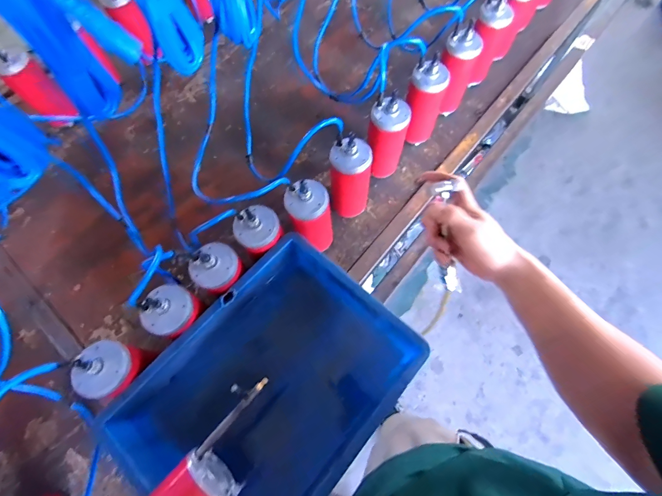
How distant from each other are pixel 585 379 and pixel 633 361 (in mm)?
50

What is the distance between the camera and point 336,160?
23.15 inches

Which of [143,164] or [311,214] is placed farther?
[143,164]

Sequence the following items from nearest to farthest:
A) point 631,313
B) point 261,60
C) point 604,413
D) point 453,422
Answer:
point 604,413
point 261,60
point 453,422
point 631,313

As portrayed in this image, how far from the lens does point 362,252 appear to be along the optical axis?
70.0cm

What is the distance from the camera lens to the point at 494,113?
875 mm

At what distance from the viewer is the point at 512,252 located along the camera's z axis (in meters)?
0.41

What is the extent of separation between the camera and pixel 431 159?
78.6 centimetres

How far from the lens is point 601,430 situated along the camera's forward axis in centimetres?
35.7

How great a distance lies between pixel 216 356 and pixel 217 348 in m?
0.01

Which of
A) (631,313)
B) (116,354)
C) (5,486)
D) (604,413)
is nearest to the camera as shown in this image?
(604,413)

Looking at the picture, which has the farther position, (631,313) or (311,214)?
(631,313)

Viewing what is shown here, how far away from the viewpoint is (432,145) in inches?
31.44

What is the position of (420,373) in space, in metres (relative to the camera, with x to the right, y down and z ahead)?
(0.348, 0.490, 1.278)

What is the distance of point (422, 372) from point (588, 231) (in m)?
1.00

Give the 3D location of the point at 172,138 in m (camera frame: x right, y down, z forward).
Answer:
(-0.387, -0.269, 0.801)

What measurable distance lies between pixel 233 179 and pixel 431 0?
33.64 inches

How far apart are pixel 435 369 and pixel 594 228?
98.3 cm

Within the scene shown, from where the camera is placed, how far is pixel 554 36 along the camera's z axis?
95.5 cm

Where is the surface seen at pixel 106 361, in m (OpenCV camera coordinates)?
(-0.310, 0.157, 0.452)

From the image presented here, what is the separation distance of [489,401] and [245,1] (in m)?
1.47

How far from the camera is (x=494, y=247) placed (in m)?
0.41

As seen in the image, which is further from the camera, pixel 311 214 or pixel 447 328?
pixel 447 328
